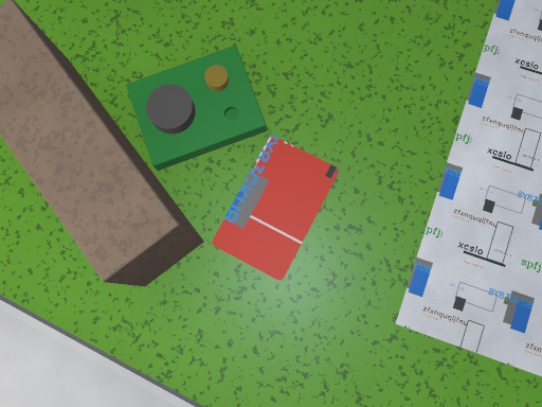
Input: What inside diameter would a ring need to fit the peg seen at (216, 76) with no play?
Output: 16 mm.
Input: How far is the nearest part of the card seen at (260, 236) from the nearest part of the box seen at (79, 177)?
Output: 5 mm.
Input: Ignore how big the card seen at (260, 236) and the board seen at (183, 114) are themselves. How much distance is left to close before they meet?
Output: 4 mm.
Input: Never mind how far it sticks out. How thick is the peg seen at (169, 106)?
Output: 31 mm.
